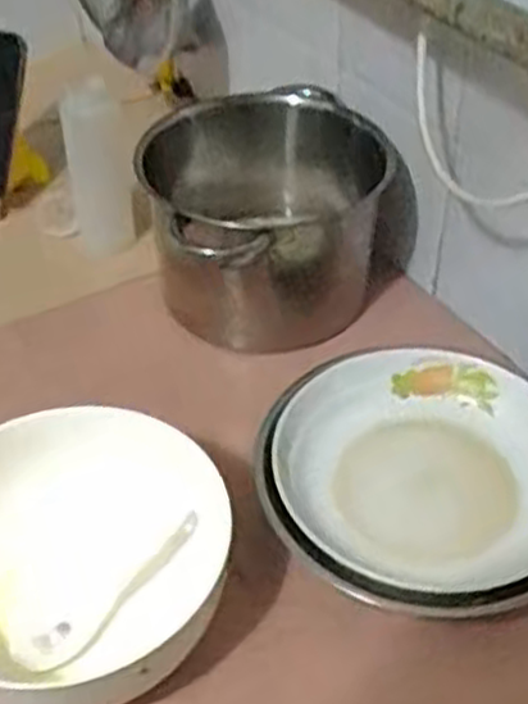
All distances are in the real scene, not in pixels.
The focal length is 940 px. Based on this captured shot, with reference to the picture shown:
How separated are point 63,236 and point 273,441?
1.196 feet

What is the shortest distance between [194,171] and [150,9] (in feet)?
0.518

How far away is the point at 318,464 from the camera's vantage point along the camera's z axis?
0.615m

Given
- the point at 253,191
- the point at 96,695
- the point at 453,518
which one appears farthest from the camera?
the point at 253,191

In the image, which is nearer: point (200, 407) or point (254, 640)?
point (254, 640)

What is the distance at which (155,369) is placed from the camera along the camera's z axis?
2.443 feet

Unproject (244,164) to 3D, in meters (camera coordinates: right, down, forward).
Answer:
(-0.017, -0.165, 0.825)

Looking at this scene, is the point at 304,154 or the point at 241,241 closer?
the point at 241,241

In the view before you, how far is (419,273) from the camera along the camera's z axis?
765mm

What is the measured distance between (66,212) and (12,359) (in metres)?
0.159

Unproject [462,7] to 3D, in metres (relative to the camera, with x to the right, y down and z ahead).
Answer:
(0.110, -0.192, 0.516)

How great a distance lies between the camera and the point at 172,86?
1028 mm

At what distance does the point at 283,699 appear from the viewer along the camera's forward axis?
20.89 inches

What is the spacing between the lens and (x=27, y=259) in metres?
0.858

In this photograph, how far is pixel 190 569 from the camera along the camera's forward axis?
588 millimetres

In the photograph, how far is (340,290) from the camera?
0.707 meters

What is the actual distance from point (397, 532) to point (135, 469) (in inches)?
6.79

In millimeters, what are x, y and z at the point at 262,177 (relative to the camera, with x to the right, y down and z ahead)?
(-2, -158, 843)

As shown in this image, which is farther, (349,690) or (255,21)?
(255,21)

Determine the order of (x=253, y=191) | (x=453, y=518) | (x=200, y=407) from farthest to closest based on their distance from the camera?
(x=253, y=191) → (x=200, y=407) → (x=453, y=518)

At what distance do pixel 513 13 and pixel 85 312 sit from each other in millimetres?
422

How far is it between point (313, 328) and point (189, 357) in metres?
0.101

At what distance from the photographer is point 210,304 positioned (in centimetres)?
71.9
